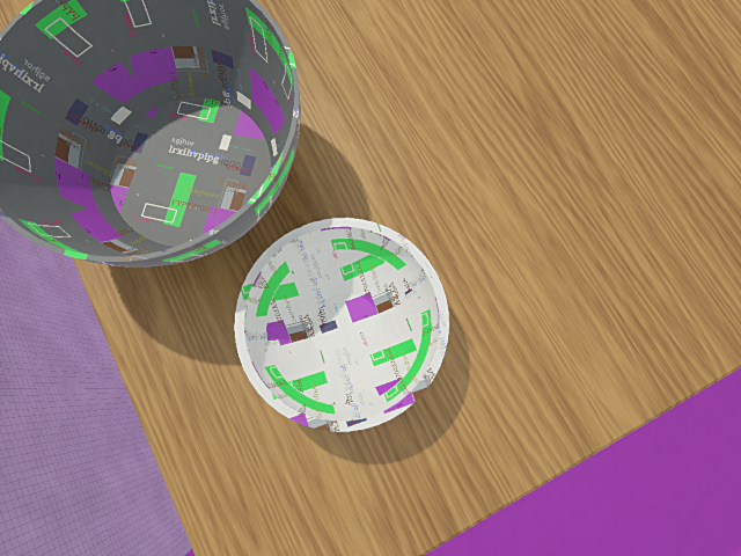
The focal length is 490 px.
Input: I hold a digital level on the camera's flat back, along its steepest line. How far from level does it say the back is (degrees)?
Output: 13°.
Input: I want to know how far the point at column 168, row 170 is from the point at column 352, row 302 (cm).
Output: 14 centimetres.
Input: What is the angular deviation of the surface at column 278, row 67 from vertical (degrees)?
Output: 14°.
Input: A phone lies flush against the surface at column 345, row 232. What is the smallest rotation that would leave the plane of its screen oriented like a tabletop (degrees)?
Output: 80°.
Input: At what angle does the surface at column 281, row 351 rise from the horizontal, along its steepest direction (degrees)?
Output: 41°.
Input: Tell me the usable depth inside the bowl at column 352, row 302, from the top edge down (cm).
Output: 4 centimetres.
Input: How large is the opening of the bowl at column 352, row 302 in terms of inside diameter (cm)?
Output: 10 centimetres.
